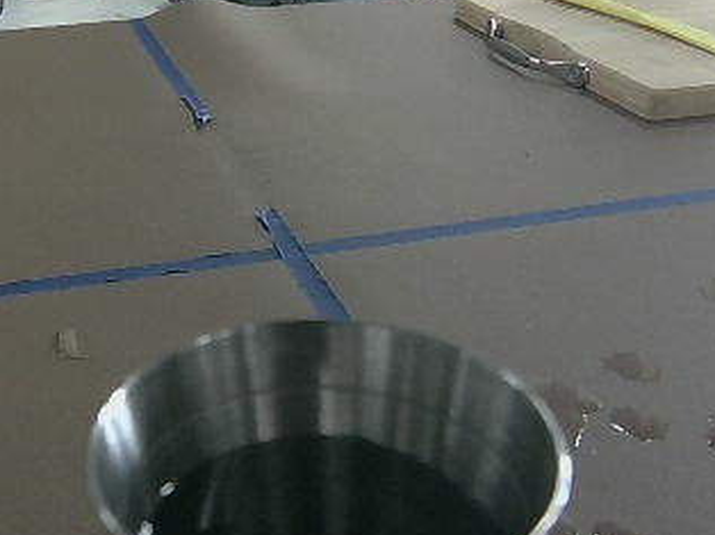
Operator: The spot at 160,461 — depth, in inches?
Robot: About 4.8 in.
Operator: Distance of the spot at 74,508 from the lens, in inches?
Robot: The camera is 10.7 in from the spot at 74,508.
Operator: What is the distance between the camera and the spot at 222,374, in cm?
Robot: Approximately 12.6 cm.
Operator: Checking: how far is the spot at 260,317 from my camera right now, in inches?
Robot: It's 14.4 in away.
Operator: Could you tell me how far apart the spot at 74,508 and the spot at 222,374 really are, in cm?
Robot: Looks like 16.5 cm.
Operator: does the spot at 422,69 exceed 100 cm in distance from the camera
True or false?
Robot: false
